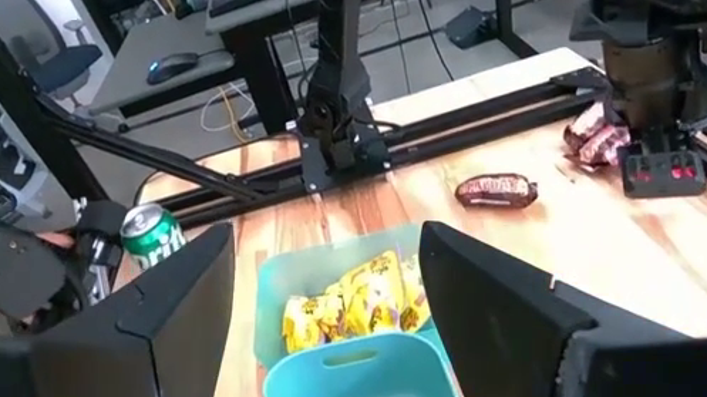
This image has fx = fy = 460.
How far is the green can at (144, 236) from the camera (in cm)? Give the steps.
Physical size: about 6.3 cm
Opposite edges: (125, 250), (172, 217)
Apparent size = sqrt((172 - 125)^2 + (250 - 217)^2) = 57 px
Distance from the camera = focal length * physical size / apparent size = 460 * 6.3 / 57 = 50.8 cm
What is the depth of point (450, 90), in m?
0.77
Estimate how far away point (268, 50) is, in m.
1.02
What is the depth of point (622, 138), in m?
0.55
